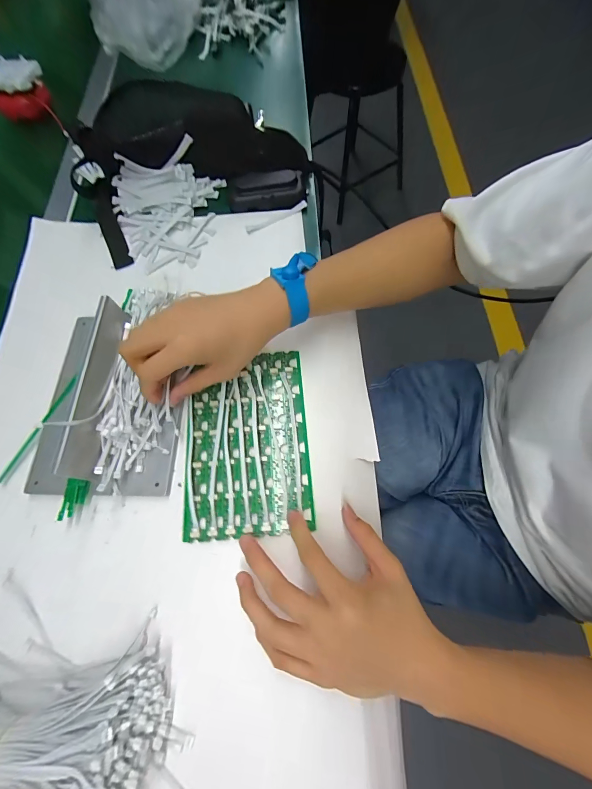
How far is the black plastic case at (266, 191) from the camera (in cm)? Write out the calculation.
Opposite edges: (228, 195), (306, 188)
Real size ~ 10.6 cm
Size in the image = sqrt((306 - 228)**2 + (195 - 188)**2) = 78 px
Focal length ~ 310 px
Distance = focal length * real size / size in the image = 310 * 10.6 / 78 = 42.1 cm
